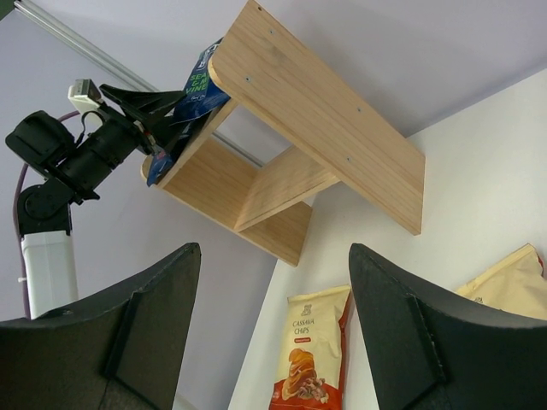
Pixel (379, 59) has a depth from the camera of 68.9 centimeters.
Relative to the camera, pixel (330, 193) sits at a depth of 99.5 centimeters.
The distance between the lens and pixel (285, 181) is 73.2 centimeters.
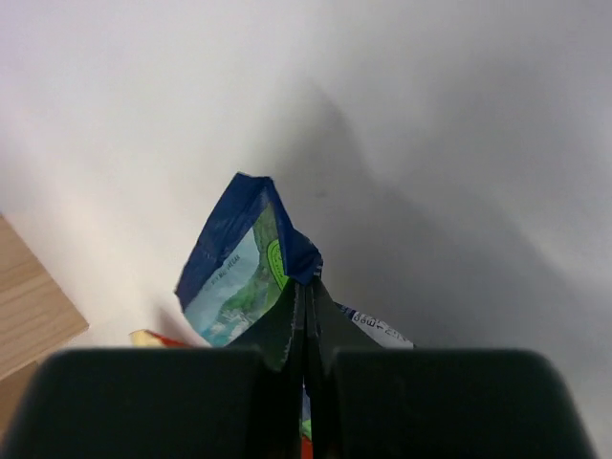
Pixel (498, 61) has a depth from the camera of 12.9 centimeters.
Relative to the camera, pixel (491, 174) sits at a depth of 14.4 centimeters.
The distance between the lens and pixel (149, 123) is 24.9 centimeters.
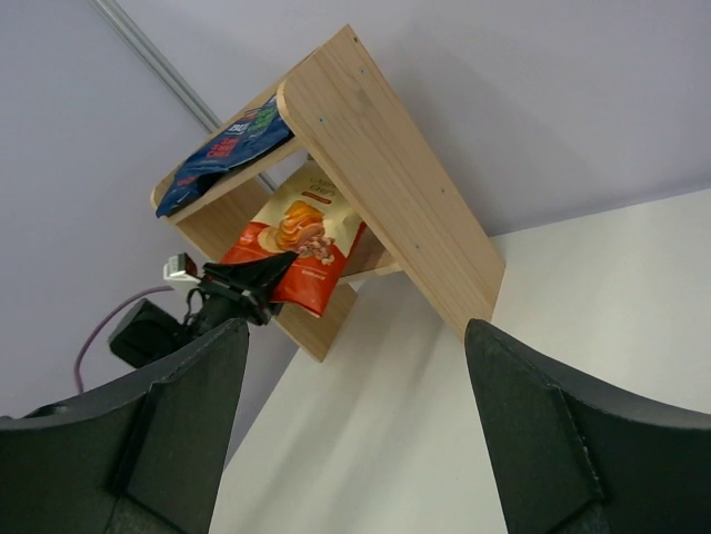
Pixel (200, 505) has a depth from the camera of 10.6 centimeters.
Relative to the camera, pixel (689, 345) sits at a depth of 49.2 centimeters.
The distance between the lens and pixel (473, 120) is 72.5 centimeters.
